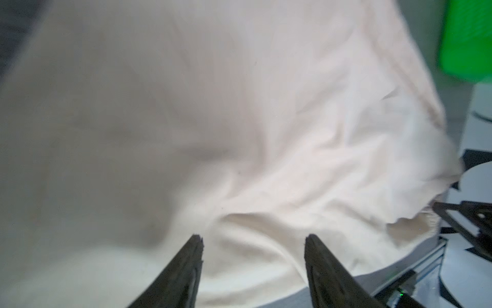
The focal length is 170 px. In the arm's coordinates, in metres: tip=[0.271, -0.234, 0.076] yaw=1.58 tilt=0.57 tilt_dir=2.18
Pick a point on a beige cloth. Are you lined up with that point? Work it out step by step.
Beige cloth: at (175, 112)
Going straight down, the gripper lands at: (215, 200)
Offset right in the image ≈ -0.027 m
Offset up in the image ≈ 0.069 m
Image right, in the arm's axes = (cos(yaw), sin(yaw)) = (cos(1.58), sin(1.58)) = (-0.009, 1.000)
Image up, in the arm's axes = (-sin(yaw), cos(yaw)) = (-1.000, -0.009)
Move = offset right · image right + offset up · image up = -0.027 · (-0.009, 1.000) + 0.069 · (-1.000, -0.009) = (-0.069, -0.028) m
Target = tip + move = (0.271, -0.234) + (-0.069, -0.028) = (0.202, -0.262) m
Length of the move = √((-0.069)² + (-0.028)²) = 0.074 m
Lined up (within 0.02 m)? 0.074 ≥ 0.02, so no
